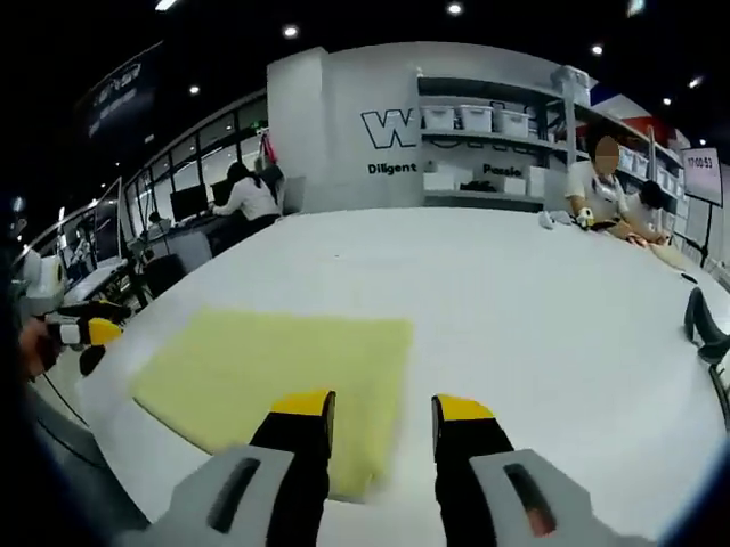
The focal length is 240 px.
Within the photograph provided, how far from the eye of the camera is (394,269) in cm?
46.0

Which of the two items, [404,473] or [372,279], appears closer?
[404,473]

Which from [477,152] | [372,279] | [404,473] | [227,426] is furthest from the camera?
[477,152]

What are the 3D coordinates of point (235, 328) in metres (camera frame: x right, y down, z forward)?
(-0.218, 0.065, 0.314)

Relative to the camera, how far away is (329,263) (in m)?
0.513

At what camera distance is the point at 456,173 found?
6.614 ft

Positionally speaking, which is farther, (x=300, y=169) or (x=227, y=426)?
(x=300, y=169)

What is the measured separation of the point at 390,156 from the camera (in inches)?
94.21

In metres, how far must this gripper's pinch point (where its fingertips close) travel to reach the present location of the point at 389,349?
0.143

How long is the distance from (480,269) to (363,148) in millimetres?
2479

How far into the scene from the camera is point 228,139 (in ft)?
9.095

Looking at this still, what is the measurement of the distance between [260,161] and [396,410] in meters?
2.799

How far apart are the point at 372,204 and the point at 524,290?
3.177 ft

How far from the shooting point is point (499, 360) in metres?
0.233

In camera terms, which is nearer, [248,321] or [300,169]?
[248,321]

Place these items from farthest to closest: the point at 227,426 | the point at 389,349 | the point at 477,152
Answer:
the point at 477,152 > the point at 389,349 > the point at 227,426

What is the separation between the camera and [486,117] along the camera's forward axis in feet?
5.100

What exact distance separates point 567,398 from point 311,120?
2807 mm

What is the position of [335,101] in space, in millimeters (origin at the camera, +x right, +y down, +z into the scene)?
(-496, -2085, 2111)

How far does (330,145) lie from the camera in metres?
2.275

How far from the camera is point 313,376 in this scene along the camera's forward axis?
236mm

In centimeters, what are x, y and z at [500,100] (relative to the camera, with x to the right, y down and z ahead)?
(135.6, -208.4, 185.2)

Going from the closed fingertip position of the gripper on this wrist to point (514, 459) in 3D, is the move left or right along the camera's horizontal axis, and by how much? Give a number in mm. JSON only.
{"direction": "right", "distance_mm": 29}

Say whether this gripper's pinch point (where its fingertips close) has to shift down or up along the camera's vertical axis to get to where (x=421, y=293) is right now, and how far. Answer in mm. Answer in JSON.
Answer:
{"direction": "up", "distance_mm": 43}

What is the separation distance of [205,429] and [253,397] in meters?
0.069

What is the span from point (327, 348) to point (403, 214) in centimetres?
73.7

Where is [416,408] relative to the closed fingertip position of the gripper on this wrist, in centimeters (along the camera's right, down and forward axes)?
(2.2, 5.6, 6.8)
